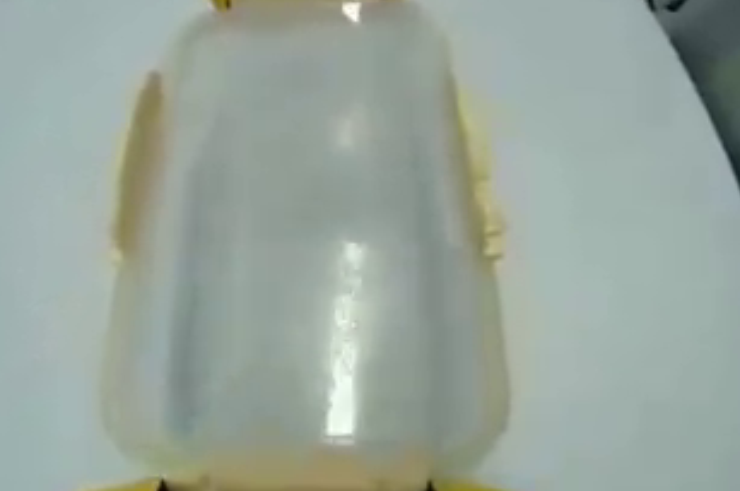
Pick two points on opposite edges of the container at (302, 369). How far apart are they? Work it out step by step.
True span ≈ 15.8 cm
Edges: (118, 274), (489, 261)
Apparent span = sqrt((489 - 118)^2 + (274 - 261)^2) = 371 px
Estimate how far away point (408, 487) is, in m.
0.102
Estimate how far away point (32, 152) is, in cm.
26.5
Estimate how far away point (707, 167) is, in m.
0.223
